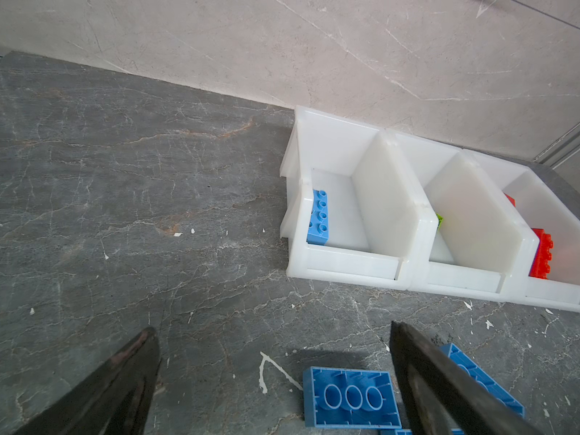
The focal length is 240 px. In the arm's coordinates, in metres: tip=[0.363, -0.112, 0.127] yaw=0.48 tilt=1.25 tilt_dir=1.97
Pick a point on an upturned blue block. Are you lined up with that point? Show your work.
Upturned blue block: pixel (350, 399)
Where the gripper would land if lowered vertically: (238, 399)
Offset right in the image ≈ 0.078 m
Offset up in the image ≈ -0.001 m
Image right, in the arm's axes = (cos(yaw), sin(yaw)) = (cos(0.48), sin(0.48)) = (0.887, 0.462)
Image up, in the arm's axes = (-sin(yaw), cos(yaw)) = (-0.462, 0.887)
Move = offset right × image right + offset up × image up = 0.078 × (0.887, 0.462) + (-0.001) × (-0.462, 0.887) = (0.070, 0.035) m
Goal = tip + move = (0.363, -0.112) + (0.070, 0.035) = (0.433, -0.077) m
Distance to move = √(0.070² + 0.035²) = 0.078 m
Lined up (within 0.02 m)? 0.078 ≥ 0.02, so no
